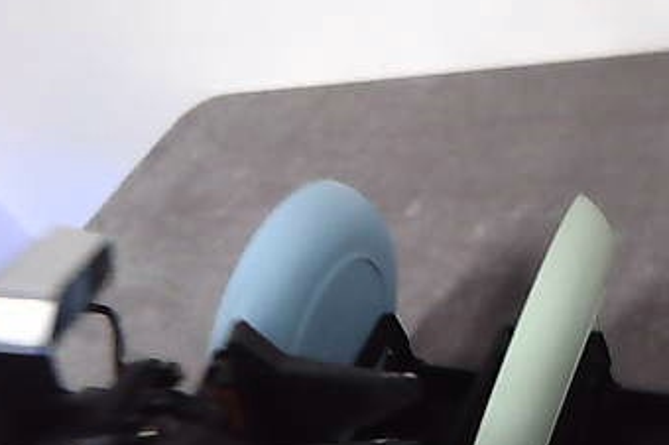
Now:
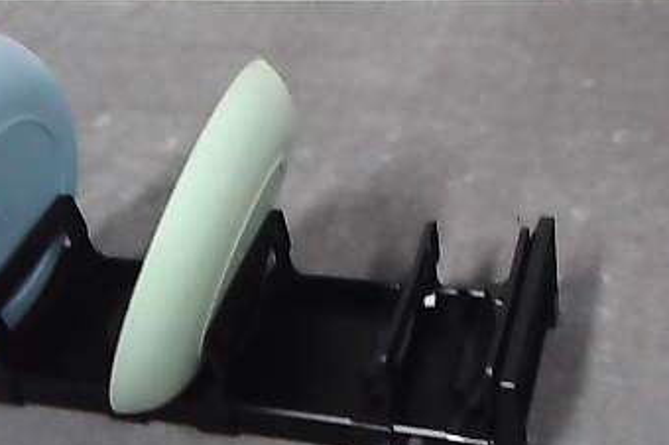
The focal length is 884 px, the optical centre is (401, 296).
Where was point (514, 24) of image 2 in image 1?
out of view
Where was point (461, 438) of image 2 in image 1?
out of view
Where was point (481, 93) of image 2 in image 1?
out of view
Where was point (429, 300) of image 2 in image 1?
out of view
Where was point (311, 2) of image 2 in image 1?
[613, 59]
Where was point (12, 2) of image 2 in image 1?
[326, 88]
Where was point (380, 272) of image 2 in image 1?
out of view
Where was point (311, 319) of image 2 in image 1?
[638, 440]
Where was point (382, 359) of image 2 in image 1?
out of view
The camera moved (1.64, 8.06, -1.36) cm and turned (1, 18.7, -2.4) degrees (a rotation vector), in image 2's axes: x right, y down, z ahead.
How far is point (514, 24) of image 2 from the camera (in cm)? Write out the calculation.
In image 1: out of view, so can't triangulate
Depth by eye ~ 76.6 cm
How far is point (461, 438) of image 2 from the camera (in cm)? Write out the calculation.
In image 1: out of view, so can't triangulate
Depth by eye ~ 45.4 cm
